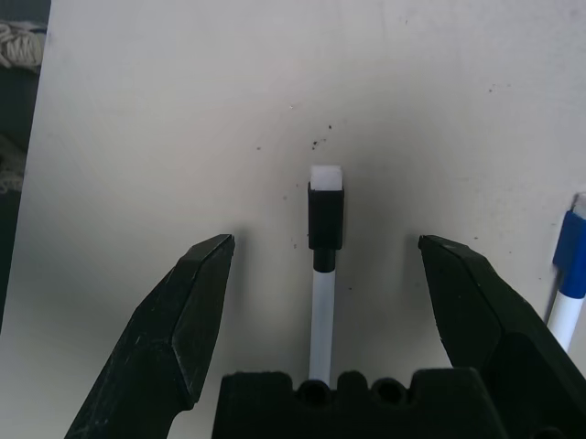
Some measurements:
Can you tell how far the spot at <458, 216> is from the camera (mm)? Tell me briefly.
Roughly 148 mm from the viewpoint.
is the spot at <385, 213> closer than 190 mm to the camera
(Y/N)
Y
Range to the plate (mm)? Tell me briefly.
I can't answer that: there isn't a plate in the photo.
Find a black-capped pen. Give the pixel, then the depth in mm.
<324, 257>, 146 mm
